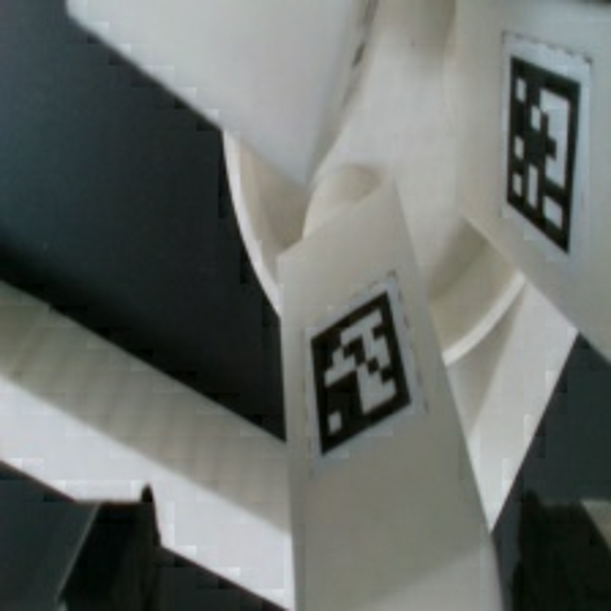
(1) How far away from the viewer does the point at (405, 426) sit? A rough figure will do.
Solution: approx. 9 cm
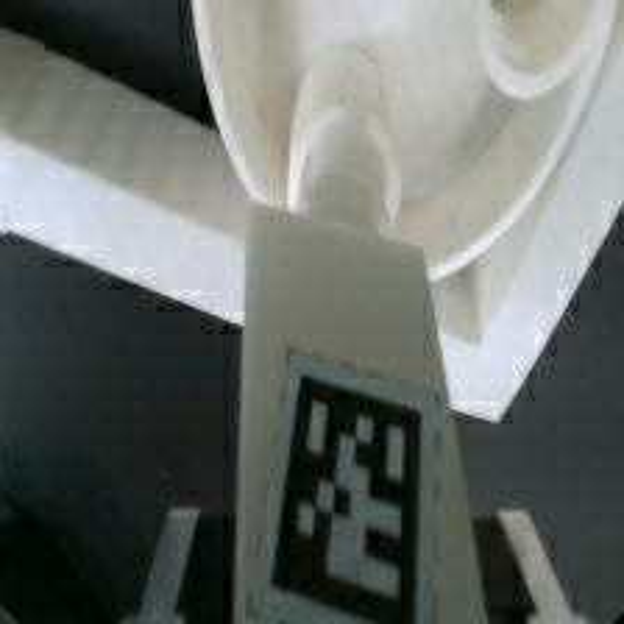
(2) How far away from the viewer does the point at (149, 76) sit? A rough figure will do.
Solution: approx. 15 cm
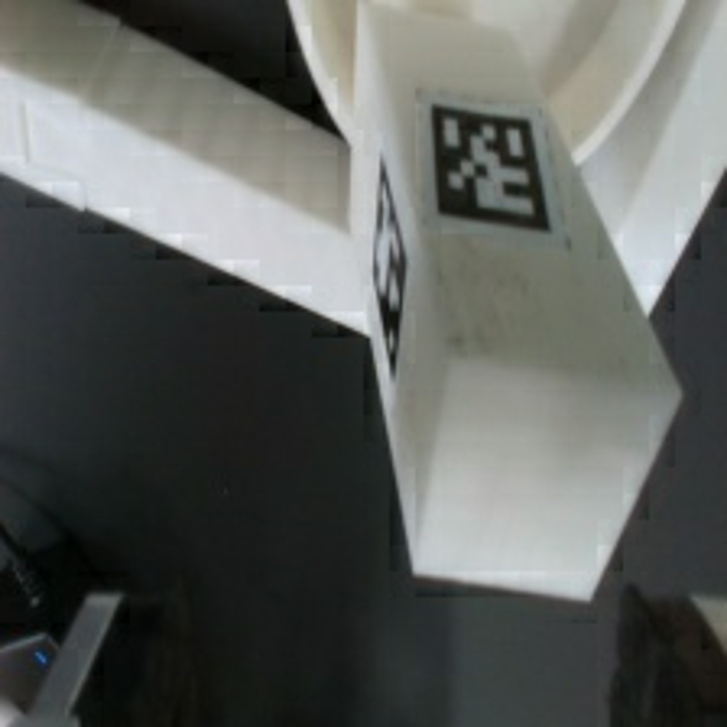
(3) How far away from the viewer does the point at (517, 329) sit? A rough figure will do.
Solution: approx. 8 cm
